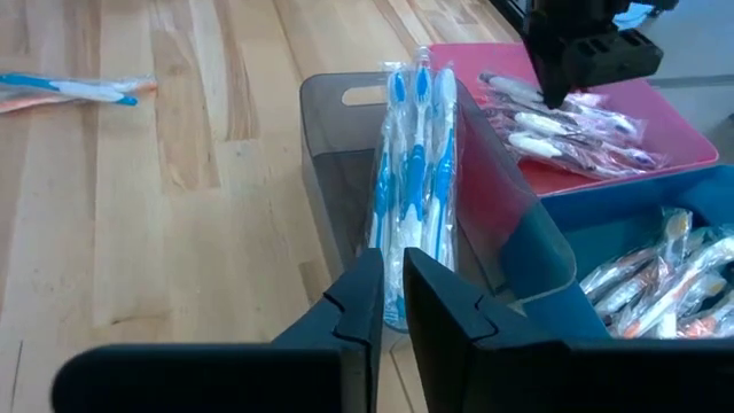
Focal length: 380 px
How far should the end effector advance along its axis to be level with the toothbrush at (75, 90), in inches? roughly 9.1 in
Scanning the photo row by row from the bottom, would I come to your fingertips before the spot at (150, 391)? no
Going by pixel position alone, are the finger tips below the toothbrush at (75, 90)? yes
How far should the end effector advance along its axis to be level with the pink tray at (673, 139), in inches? roughly 11.3 in
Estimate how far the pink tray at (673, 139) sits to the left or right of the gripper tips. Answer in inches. 12.1 in right
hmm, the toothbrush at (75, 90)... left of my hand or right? left
